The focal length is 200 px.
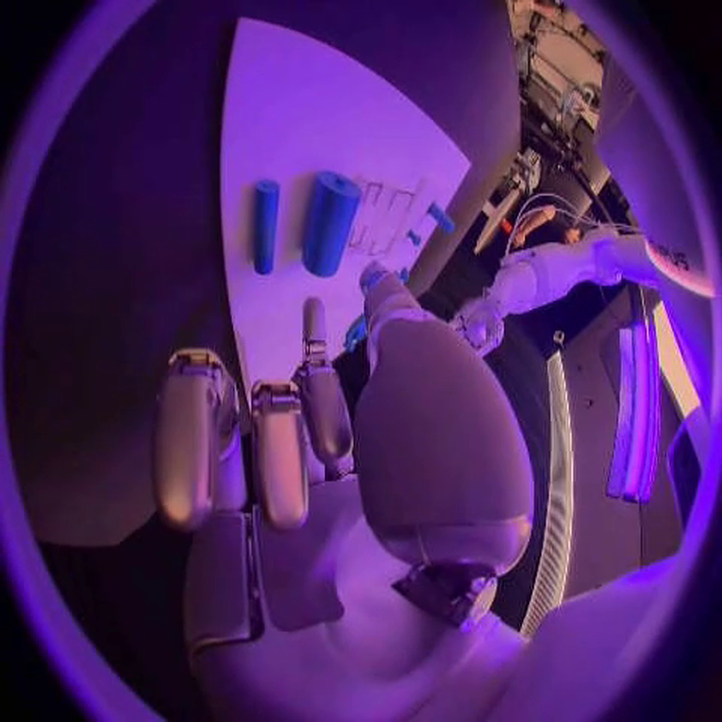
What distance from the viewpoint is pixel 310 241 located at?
0.139 metres

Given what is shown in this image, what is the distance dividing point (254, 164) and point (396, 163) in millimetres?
140

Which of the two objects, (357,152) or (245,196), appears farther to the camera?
(357,152)

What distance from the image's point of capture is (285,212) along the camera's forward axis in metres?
0.124

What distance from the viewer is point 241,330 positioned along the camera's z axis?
0.546ft

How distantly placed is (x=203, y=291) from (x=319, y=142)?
0.113 m

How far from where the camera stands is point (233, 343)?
17.6 cm

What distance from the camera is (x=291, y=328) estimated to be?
0.232 meters

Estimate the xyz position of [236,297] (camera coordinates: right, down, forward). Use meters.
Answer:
(-0.093, -0.040, 0.139)

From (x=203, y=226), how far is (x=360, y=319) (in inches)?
12.16

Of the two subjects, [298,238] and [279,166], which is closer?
[279,166]

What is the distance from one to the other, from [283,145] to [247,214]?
40 mm

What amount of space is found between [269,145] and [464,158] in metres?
0.316

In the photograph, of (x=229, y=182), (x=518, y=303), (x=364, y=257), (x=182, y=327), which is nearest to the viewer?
(x=229, y=182)

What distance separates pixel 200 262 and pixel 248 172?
0.177 ft

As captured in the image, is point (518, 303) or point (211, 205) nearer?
point (211, 205)

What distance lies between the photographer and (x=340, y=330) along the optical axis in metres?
0.366

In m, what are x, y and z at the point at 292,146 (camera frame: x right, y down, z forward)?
(-0.038, -0.103, 0.092)

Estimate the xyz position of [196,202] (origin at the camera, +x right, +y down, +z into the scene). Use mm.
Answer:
(-85, -68, 75)

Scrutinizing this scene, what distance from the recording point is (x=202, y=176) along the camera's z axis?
0.069 m

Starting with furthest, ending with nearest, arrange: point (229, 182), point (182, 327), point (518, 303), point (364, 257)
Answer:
1. point (518, 303)
2. point (364, 257)
3. point (182, 327)
4. point (229, 182)

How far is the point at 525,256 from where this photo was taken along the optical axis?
36.0 cm

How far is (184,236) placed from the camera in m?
0.081
